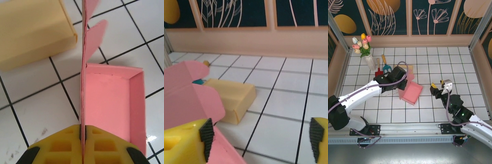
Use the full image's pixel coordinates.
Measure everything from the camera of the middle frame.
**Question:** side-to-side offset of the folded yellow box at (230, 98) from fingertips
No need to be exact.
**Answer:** left: 7 cm

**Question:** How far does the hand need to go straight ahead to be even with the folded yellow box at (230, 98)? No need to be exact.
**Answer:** 26 cm

